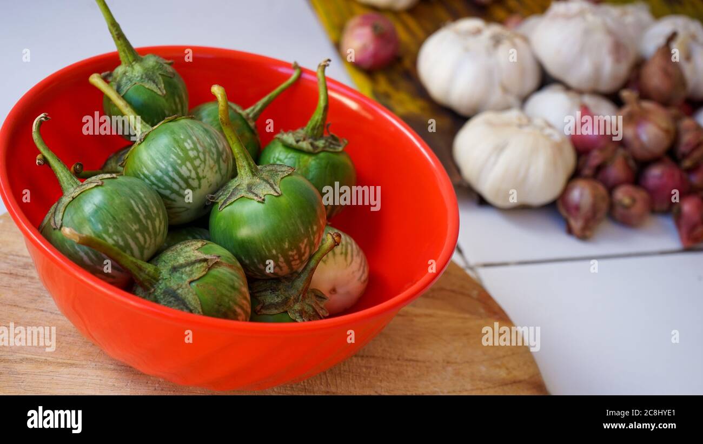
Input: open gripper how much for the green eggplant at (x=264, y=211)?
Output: 4.7 centimeters
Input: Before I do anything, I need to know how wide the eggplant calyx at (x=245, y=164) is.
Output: 3.7 centimeters
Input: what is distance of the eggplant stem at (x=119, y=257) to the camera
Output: 37.3 centimeters
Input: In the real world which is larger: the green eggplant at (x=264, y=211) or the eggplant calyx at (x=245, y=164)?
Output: The green eggplant
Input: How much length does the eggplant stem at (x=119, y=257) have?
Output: 4.1 centimeters
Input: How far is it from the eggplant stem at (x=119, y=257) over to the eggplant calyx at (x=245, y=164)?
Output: 6.7 centimeters
